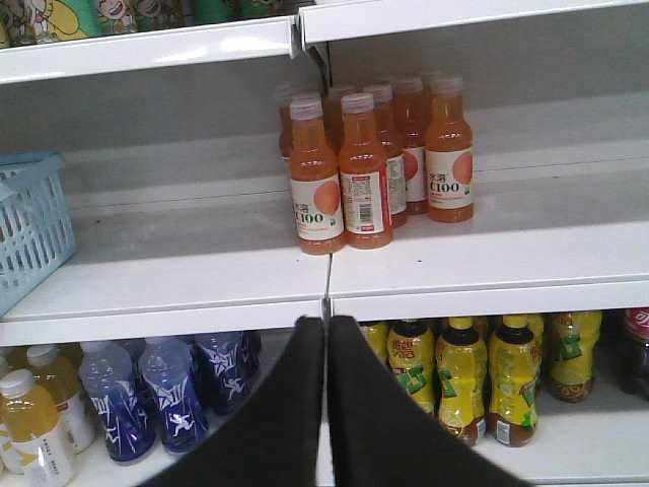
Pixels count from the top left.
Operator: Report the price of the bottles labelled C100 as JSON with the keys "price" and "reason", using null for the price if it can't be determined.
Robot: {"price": null, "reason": "No price for these bottles can be read in the photo."}
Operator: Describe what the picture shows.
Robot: The picture shows white store-style shelves holding groups of bottled drinks, with a dark gripper reaching in from the bottom.
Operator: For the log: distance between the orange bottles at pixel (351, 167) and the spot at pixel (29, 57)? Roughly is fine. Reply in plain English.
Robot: Estimated: 14 inches.
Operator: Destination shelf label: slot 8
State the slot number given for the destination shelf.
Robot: The destination shelf is slot 8.
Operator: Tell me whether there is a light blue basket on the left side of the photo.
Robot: Yes, a light blue basket is at the left edge.
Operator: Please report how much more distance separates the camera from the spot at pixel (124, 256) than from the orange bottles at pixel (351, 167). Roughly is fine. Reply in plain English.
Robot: About 4 inches further away.
